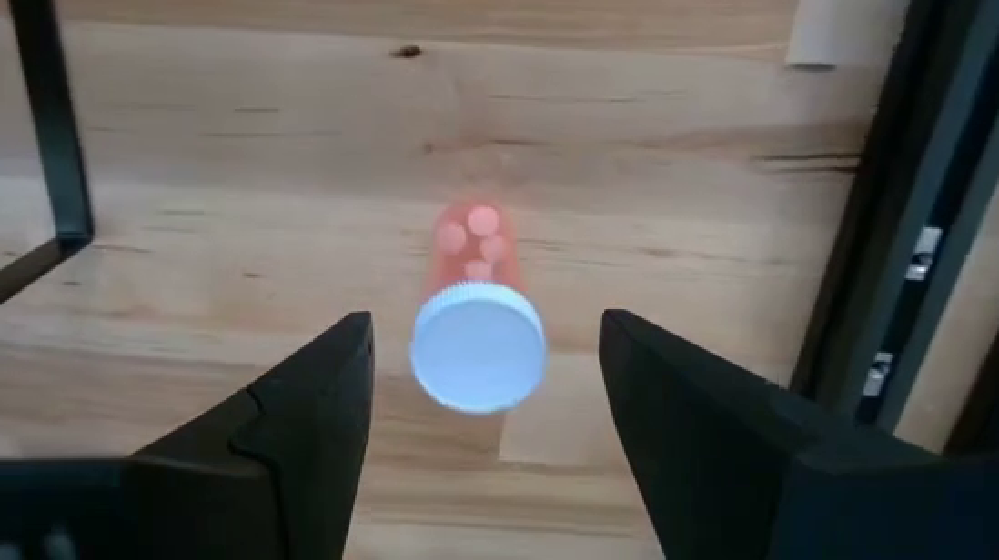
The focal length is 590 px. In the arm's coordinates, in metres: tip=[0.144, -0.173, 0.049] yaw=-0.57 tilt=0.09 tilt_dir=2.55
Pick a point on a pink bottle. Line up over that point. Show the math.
Pink bottle: pixel (477, 315)
Spot straight below the gripper: (499, 324)
Offset right in the picture ~ -0.005 m
Offset up in the picture ~ 0.002 m
Picture right, in the arm's axes = (cos(yaw), sin(yaw)) = (cos(-0.57), sin(-0.57)) = (0.842, -0.540)
Picture up, in the arm's axes = (-sin(yaw), cos(yaw)) = (0.540, 0.842)
Move = offset right * picture right + offset up * picture up = -0.005 * (0.842, -0.540) + 0.002 * (0.540, 0.842) = (-0.003, 0.004) m
Target = tip + move = (0.144, -0.173) + (-0.003, 0.004) = (0.141, -0.169) m
Length of the move = sqrt((-0.003)**2 + 0.004**2) = 0.005 m
Lined up before the move (within 0.02 m)? 0.005 < 0.02, so yes
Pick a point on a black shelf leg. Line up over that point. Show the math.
Black shelf leg: pixel (44, 79)
Spot straight below the gripper: (499, 324)
Offset right in the picture ~ -0.126 m
Offset up in the picture ~ 0.039 m
Picture right, in the arm's axes = (cos(yaw), sin(yaw)) = (cos(-0.57), sin(-0.57)) = (0.842, -0.540)
Picture up, in the arm's axes = (-sin(yaw), cos(yaw)) = (0.540, 0.842)
Move = offset right * picture right + offset up * picture up = -0.126 * (0.842, -0.540) + 0.039 * (0.540, 0.842) = (-0.085, 0.101) m
Target = tip + move = (0.144, -0.173) + (-0.085, 0.101) = (0.059, -0.072) m
Length of the move = sqrt((-0.085)**2 + 0.101**2) = 0.132 m
Lined up before the move (within 0.02 m)? 0.132 >= 0.02, so no
